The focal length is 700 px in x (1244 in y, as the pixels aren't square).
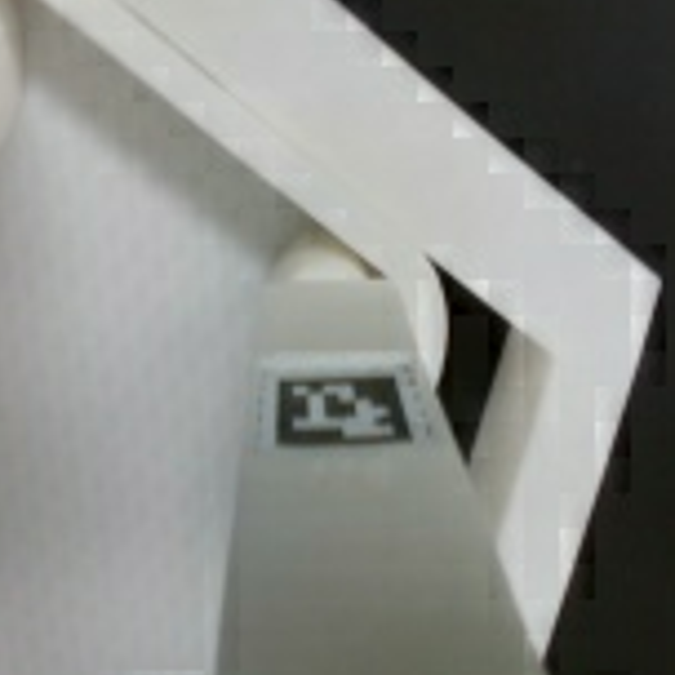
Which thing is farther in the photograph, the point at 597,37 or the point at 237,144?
the point at 597,37

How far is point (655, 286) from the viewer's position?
0.18 meters

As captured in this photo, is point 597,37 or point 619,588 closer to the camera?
point 597,37

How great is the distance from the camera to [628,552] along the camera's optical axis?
218 mm

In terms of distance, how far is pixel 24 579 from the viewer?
0.661 ft

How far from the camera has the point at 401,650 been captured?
0.228 ft

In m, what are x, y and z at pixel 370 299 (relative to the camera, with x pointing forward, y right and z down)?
(0.166, 0.008, -0.005)

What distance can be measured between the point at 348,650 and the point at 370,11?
0.449 feet

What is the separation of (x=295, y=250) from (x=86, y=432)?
68mm

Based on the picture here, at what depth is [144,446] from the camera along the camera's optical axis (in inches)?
7.84

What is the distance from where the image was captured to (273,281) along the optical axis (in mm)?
181

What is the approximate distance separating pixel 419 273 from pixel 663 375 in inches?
3.45

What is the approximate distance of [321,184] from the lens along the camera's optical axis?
0.545 ft

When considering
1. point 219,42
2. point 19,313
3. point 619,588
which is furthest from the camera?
point 619,588

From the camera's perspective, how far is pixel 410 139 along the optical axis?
0.546 ft

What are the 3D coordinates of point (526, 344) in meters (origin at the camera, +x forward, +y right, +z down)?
(0.191, 0.051, 0.001)

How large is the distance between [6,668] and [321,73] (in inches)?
5.39

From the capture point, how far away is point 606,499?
0.21 m

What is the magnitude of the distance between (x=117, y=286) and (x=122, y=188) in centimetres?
1.5

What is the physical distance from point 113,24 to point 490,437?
0.12 m

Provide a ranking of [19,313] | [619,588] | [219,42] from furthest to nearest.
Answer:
[619,588] → [19,313] → [219,42]

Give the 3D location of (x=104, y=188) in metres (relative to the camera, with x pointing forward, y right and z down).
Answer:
(0.188, -0.063, -0.023)

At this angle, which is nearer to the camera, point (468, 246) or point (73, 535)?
point (468, 246)
